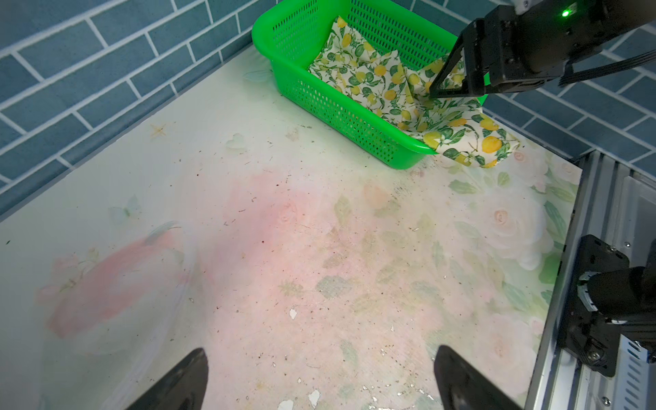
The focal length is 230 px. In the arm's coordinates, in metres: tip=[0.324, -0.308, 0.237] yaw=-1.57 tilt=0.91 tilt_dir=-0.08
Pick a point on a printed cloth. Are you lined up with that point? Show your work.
Printed cloth: pixel (449, 123)
Spot straight below the gripper: (301, 341)
Error right in the picture ≈ 0.198 m
Error up in the picture ≈ 0.256 m
Picture right, in the arm's axes = (cos(yaw), sin(yaw)) = (cos(-1.57), sin(-1.57)) = (0.001, -1.000)
Picture up, in the arm's axes = (-sin(yaw), cos(yaw)) = (1.000, 0.001)
Move = error right × picture right + error up × picture up = 0.198 × (0.001, -1.000) + 0.256 × (1.000, 0.001) = (0.256, -0.198) m
Goal = tip + move = (0.324, -0.308) + (0.256, -0.198) = (0.580, -0.506) m
Distance to move = √(0.256² + (-0.198)²) = 0.324 m
Lined up (within 0.02 m)? 0.324 ≥ 0.02, so no
